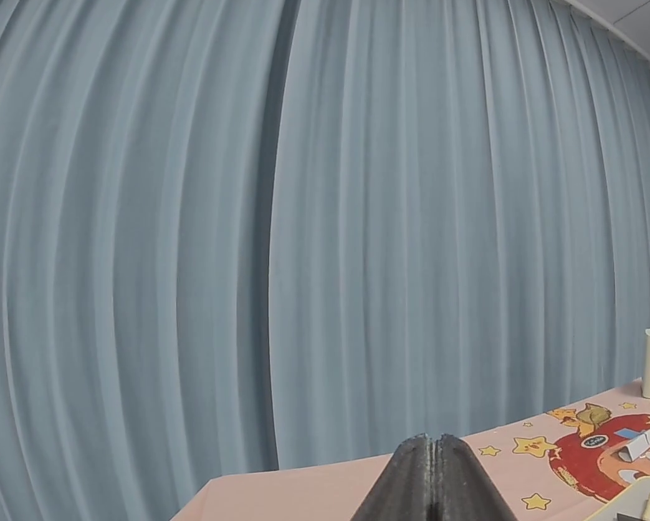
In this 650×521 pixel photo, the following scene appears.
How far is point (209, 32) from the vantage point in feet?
3.294

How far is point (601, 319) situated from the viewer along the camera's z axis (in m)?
1.159

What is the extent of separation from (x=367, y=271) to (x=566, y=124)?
1.263 meters

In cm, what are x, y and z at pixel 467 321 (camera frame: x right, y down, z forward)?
(50.3, 22.2, 107.1)

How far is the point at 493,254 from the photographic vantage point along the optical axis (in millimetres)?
1096

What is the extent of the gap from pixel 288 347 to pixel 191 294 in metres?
0.315

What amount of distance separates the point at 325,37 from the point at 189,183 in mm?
721

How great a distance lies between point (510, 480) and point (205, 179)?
3.378ft

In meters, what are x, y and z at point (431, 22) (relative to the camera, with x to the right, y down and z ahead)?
(0.395, -1.052, 1.181)

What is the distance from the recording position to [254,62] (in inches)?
40.33

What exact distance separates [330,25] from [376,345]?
3.924 feet

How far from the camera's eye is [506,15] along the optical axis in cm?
126.1

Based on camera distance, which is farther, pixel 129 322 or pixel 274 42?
pixel 274 42

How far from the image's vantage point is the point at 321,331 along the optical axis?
0.987 meters

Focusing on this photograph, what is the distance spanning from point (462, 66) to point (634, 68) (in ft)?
5.660

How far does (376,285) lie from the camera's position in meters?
1.061

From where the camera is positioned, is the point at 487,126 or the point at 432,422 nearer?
the point at 432,422

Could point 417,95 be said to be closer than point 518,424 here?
No

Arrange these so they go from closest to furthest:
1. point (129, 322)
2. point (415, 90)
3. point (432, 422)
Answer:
point (129, 322) → point (432, 422) → point (415, 90)

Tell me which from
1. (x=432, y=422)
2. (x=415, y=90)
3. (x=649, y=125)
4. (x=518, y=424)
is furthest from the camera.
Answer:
(x=649, y=125)

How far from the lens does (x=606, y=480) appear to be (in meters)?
0.277

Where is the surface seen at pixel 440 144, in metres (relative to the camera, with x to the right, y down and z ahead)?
(0.413, -0.441, 1.122)

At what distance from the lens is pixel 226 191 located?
0.973 metres
